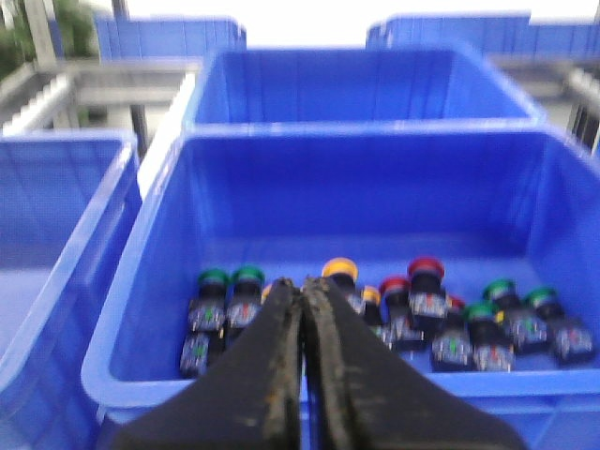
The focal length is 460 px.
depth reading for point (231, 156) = 20.3 in
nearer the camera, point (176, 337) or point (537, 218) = point (176, 337)
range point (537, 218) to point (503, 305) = 4.9 in
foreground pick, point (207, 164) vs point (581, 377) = point (581, 377)
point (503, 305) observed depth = 19.0 in
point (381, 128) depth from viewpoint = 20.2 in
